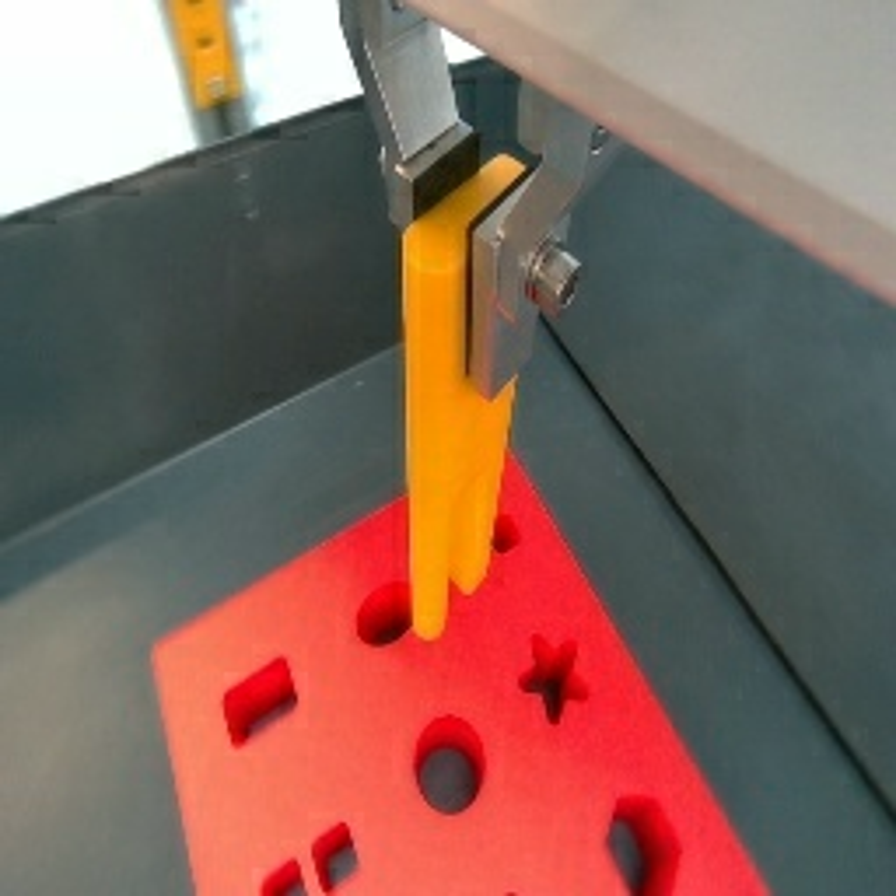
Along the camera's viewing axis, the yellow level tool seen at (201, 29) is 14 inches out.
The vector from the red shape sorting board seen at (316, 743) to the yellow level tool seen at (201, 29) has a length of 13 inches.
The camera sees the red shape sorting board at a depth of 11 inches.
